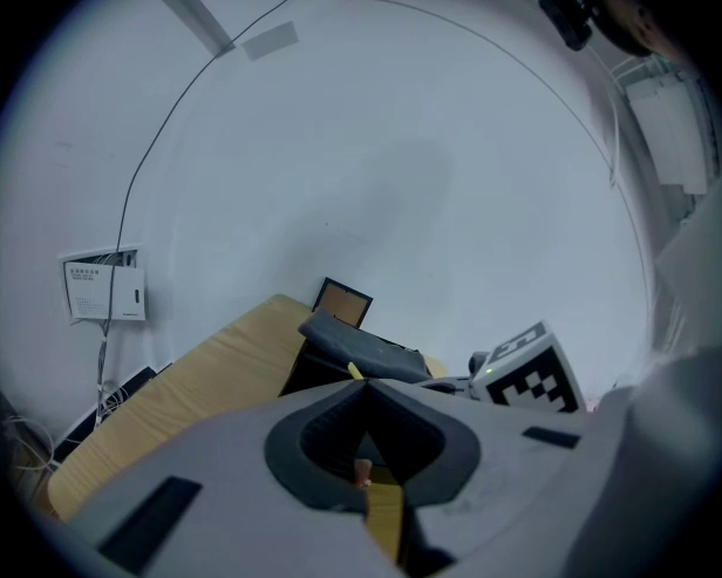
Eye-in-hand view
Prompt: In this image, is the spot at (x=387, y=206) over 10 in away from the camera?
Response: Yes.

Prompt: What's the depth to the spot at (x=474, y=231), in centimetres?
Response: 46.9

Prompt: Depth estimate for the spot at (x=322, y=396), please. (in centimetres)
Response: 8.2

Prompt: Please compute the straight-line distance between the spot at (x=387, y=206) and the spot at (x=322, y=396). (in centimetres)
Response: 47.8

